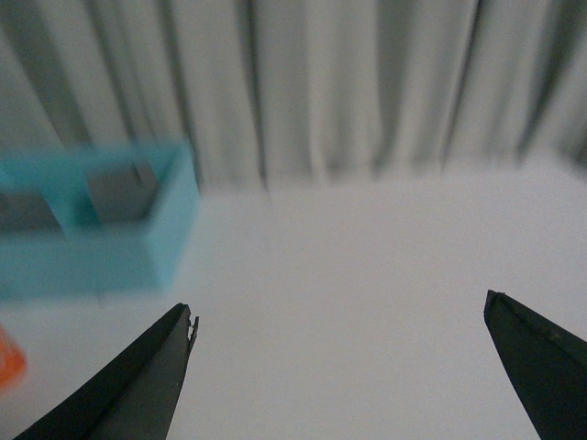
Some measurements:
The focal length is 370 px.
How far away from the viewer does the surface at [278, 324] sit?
0.399 metres.
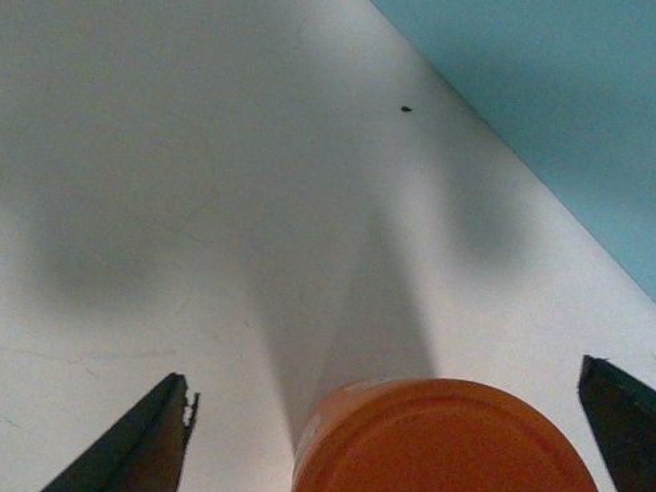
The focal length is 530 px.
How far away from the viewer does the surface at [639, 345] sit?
0.161 metres.
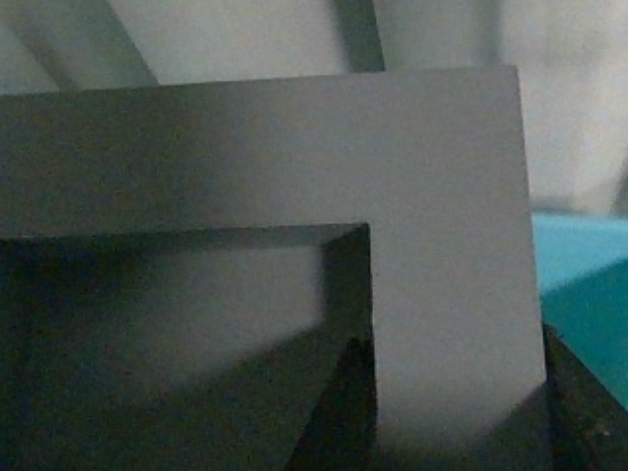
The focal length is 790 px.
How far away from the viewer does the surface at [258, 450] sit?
0.104 metres.
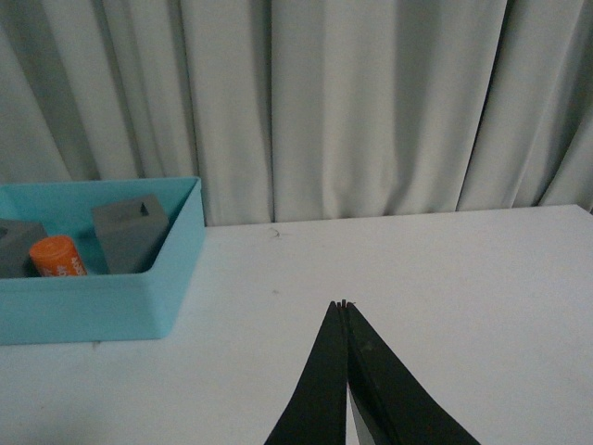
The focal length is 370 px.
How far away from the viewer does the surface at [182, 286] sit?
0.473 metres.
